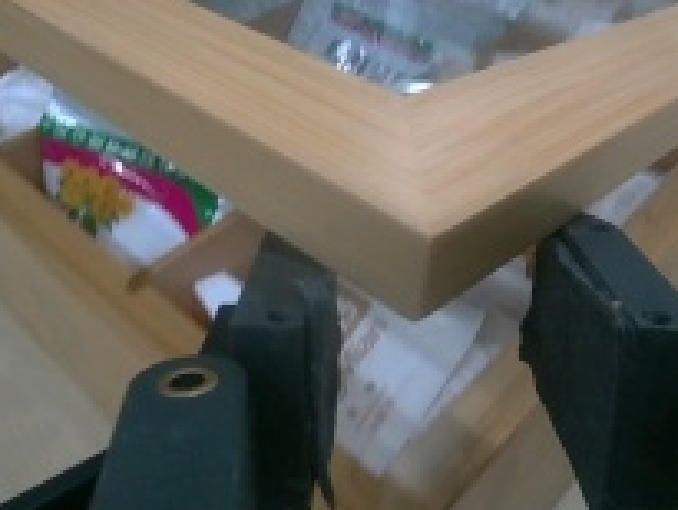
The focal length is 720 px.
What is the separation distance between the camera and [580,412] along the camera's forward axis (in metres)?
0.08

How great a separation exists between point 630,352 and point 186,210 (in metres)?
0.14

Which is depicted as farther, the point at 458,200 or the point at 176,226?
the point at 176,226

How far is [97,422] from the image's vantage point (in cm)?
22.0

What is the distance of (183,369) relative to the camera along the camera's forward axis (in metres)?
0.07

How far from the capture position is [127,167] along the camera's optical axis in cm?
19.4

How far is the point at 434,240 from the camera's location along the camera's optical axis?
7.0 centimetres

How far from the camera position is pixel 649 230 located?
0.16 meters

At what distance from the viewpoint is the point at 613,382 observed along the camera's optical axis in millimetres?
72

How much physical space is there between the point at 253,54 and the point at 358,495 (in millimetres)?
67

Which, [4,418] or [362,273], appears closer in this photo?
[362,273]

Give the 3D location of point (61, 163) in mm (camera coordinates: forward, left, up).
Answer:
(196, 75, 25)

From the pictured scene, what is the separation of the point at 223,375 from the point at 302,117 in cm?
3.3

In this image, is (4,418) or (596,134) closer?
(596,134)

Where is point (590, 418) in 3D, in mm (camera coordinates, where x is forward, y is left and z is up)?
(79, -28, -18)

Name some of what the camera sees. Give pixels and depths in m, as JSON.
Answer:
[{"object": "lid", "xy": [167, 28], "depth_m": 0.109}]

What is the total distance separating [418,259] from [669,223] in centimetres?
11.0

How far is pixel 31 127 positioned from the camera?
202 millimetres
